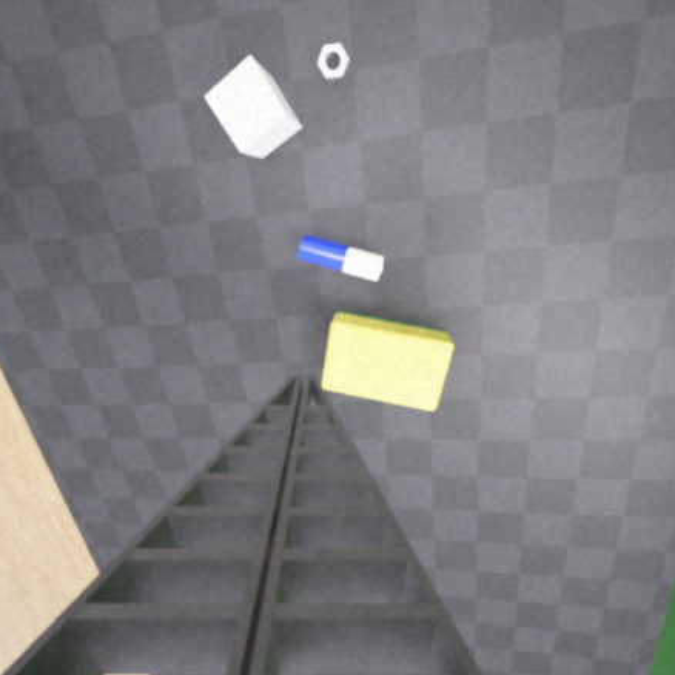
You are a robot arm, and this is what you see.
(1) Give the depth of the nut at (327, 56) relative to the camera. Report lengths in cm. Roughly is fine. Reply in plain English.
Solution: The depth of the nut at (327, 56) is 22 centimetres.
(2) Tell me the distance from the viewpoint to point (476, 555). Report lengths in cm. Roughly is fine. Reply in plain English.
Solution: The distance between the lens and point (476, 555) is 41 centimetres.
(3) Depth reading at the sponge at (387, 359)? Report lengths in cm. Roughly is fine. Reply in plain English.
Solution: Seen from the camera, the sponge at (387, 359) lies at a depth of 28 centimetres.
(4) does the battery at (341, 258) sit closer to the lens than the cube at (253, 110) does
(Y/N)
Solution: N
